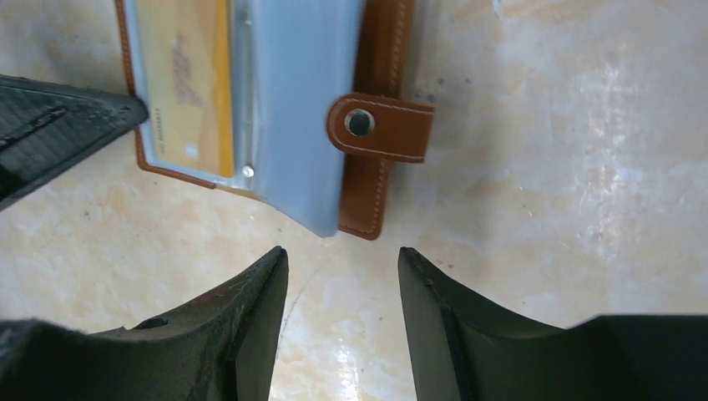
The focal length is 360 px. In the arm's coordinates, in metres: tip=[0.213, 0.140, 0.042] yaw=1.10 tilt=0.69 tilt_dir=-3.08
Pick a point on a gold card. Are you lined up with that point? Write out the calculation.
Gold card: pixel (183, 25)
Going straight down, the gripper lands at: (364, 233)
Offset right in the picture ≈ -0.089 m
Offset up in the picture ≈ 0.094 m
Picture right, in the arm's axes = (cos(yaw), sin(yaw)) = (cos(1.10), sin(1.10)) = (0.454, 0.891)
Picture up, in the arm's axes = (-sin(yaw), cos(yaw)) = (-0.891, 0.454)
Move = offset right · picture right + offset up · picture up = -0.089 · (0.454, 0.891) + 0.094 · (-0.891, 0.454) = (-0.124, -0.037) m
Goal = tip + move = (0.213, 0.140) + (-0.124, -0.037) = (0.089, 0.103) m
Distance to move = √((-0.124)² + (-0.037)²) = 0.129 m
Lined up (within 0.02 m)? 0.129 ≥ 0.02, so no
